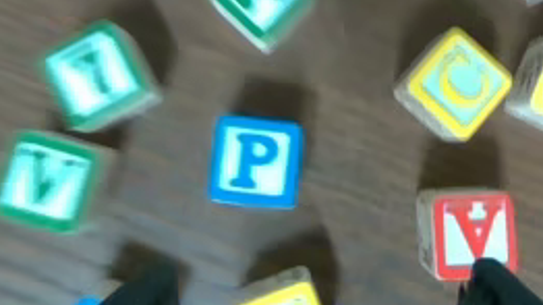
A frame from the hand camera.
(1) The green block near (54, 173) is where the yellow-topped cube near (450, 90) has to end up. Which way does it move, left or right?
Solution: left
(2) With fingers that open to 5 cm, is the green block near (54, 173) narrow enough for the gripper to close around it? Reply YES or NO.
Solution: YES
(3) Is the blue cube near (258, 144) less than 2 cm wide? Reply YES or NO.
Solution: NO
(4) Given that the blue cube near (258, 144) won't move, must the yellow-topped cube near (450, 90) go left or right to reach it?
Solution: left
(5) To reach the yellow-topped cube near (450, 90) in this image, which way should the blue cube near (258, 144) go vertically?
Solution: up
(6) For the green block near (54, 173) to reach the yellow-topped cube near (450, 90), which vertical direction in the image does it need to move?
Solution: up
